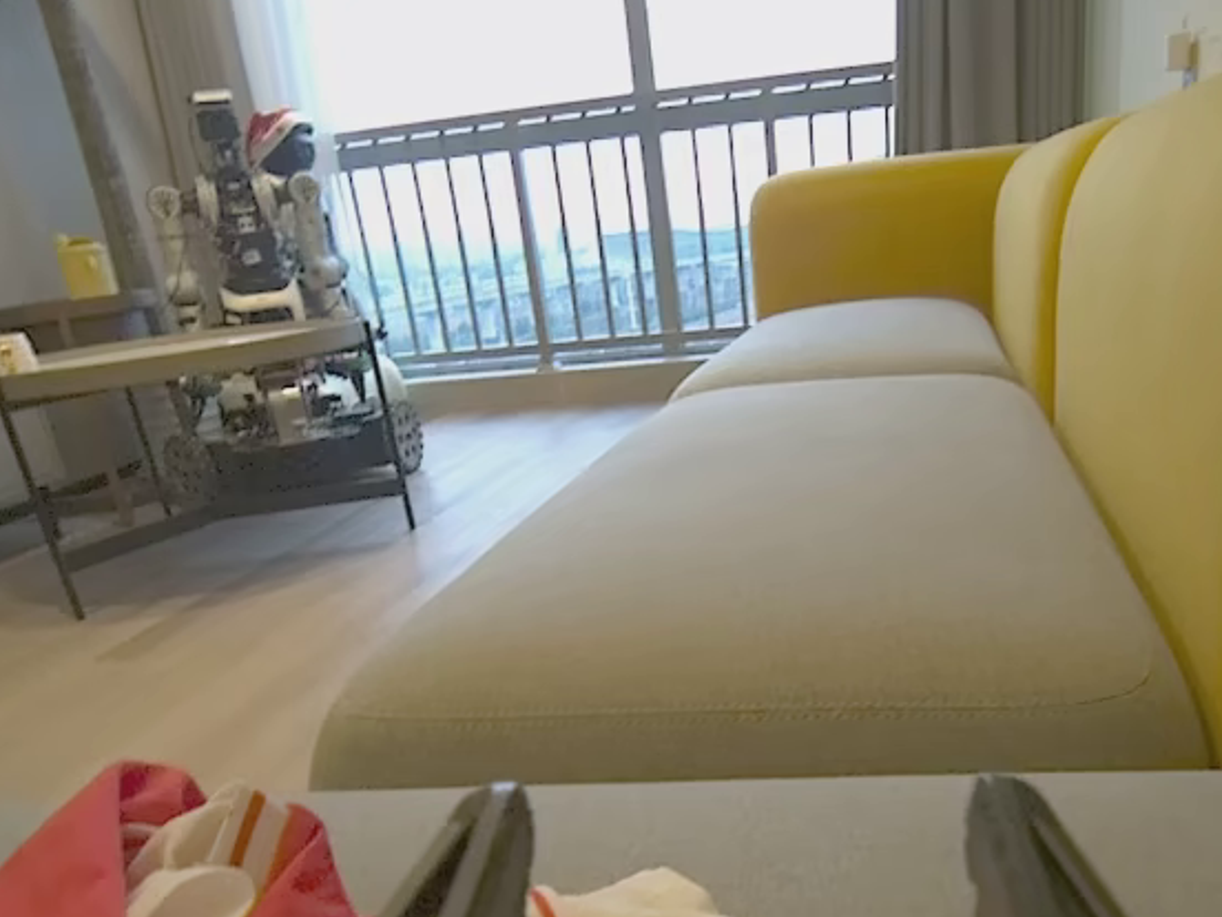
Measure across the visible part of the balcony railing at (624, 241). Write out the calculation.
Physical size ≈ 73.6 cm
Endpoints: (606, 98), (640, 357)
Size in the image = sqrt((640 - 606)^2 + (357 - 98)^2) = 261 px
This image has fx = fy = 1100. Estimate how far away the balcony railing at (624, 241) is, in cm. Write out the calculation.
Depth = focal length * physical size / size in the image = 1100 * 73.6 / 261 = 310.2 cm
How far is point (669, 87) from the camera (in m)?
3.109
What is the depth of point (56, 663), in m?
1.743
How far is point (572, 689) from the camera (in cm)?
66.8
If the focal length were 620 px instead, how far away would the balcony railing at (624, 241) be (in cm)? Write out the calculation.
Depth = focal length * physical size / size in the image = 620 * 73.6 / 261 = 174.8 cm
